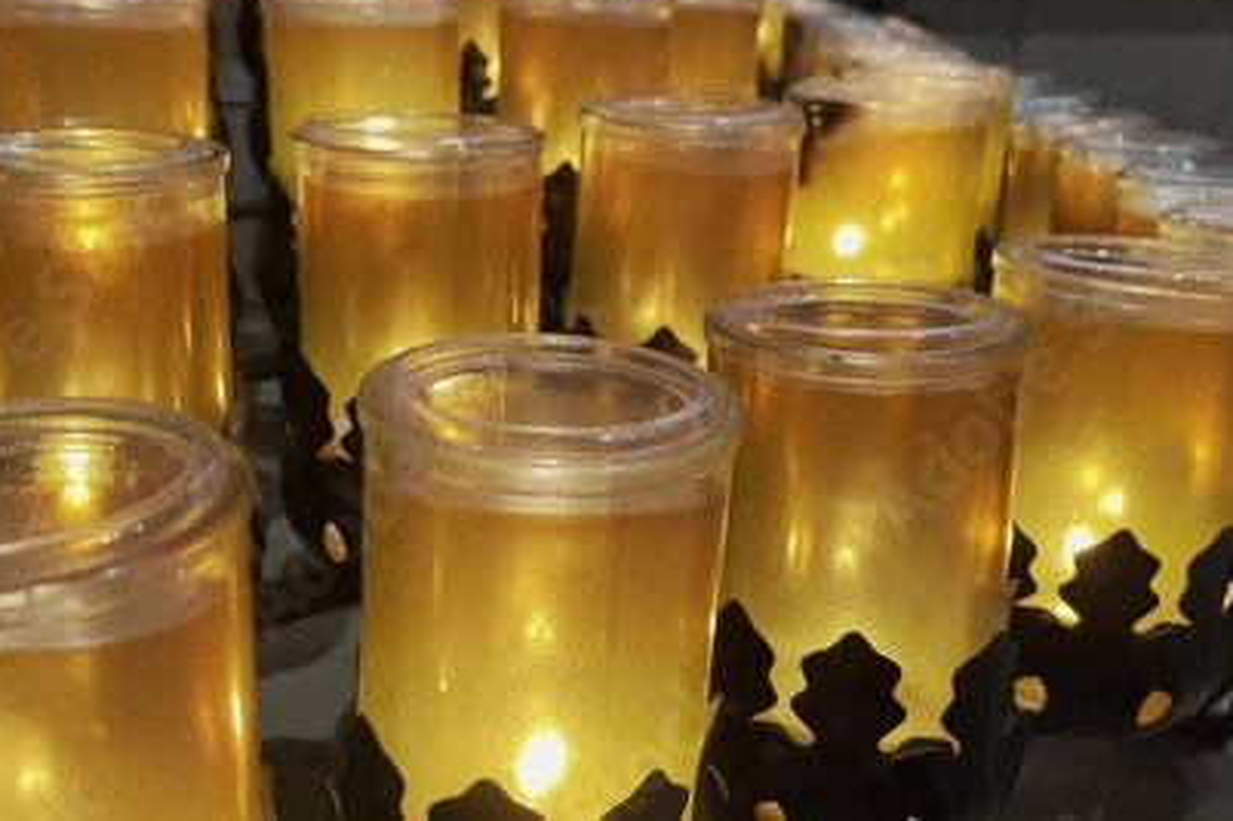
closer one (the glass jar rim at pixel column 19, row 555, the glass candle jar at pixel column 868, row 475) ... glass jar rim
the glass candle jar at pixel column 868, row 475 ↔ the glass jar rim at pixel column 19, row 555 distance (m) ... 0.147
